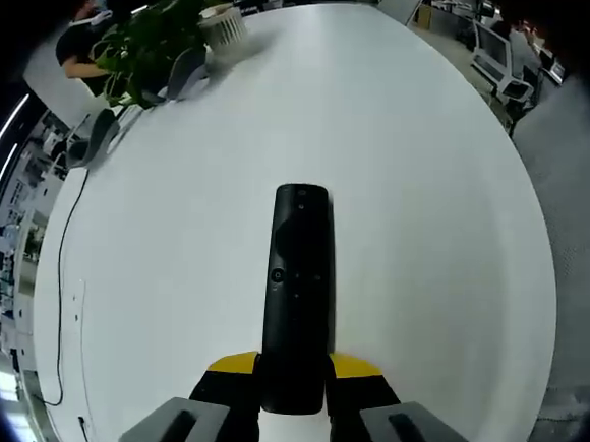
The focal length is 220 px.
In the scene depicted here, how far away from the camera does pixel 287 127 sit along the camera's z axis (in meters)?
0.202

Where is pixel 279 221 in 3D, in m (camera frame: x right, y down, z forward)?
(-0.010, 0.000, 0.132)

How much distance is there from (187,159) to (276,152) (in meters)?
0.107

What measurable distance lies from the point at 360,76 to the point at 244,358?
1.047ft

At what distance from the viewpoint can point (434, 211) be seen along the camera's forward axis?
0.139 meters

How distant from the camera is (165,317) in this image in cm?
14.2

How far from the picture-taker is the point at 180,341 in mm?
132

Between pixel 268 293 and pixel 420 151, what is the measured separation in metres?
0.173

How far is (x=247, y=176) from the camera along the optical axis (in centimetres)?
18.3

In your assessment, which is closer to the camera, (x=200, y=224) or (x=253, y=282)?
(x=253, y=282)

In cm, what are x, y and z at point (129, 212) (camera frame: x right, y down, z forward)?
(-20.1, -1.7, 20.6)

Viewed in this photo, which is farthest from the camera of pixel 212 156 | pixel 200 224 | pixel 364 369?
pixel 212 156

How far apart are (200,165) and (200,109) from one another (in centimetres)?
12.9

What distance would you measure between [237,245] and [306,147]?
103mm

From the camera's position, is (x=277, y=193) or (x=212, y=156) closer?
(x=277, y=193)

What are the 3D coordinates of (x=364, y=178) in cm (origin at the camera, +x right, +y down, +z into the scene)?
(5.4, -3.4, 16.1)

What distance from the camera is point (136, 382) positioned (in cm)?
11.9

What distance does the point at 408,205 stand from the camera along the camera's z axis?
0.144m

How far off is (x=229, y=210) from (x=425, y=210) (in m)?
0.154

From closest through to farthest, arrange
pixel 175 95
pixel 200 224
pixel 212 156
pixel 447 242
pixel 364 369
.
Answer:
pixel 364 369
pixel 447 242
pixel 200 224
pixel 212 156
pixel 175 95

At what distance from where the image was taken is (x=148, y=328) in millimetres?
141

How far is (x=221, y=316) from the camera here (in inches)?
5.32

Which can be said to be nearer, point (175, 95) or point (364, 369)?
point (364, 369)
